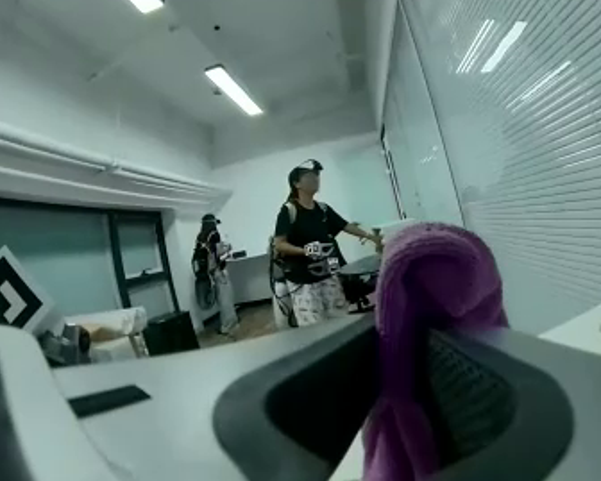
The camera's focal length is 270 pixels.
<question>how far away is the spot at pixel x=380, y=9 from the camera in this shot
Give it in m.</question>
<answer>I'd say 1.66 m.</answer>
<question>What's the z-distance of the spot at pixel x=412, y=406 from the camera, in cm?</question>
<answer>Looks like 10 cm.</answer>
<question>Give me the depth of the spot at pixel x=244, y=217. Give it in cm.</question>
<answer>It's about 475 cm away.</answer>
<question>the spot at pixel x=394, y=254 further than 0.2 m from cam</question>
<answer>no</answer>
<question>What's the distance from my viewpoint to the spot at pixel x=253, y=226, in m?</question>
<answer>Approximately 4.72 m.</answer>
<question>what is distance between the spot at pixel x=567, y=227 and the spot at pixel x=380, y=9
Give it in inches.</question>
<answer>Around 89 in.</answer>
